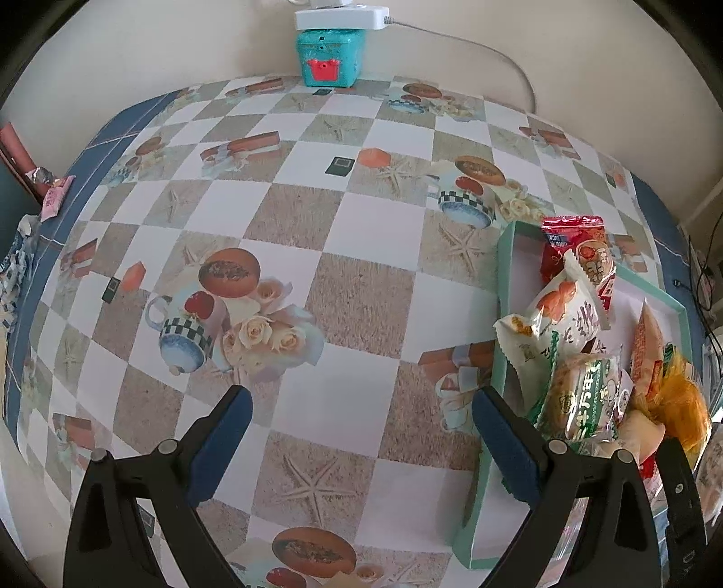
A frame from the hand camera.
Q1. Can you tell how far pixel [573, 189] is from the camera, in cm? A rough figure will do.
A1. 23 cm.

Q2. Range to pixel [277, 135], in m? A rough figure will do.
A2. 0.24 m.

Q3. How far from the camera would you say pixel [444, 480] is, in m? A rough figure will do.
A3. 0.14 m.

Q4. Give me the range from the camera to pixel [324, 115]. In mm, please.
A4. 259 mm.

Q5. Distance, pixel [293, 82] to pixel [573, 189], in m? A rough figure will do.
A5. 0.41 m.

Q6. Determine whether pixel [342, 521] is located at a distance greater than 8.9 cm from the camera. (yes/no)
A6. Yes.

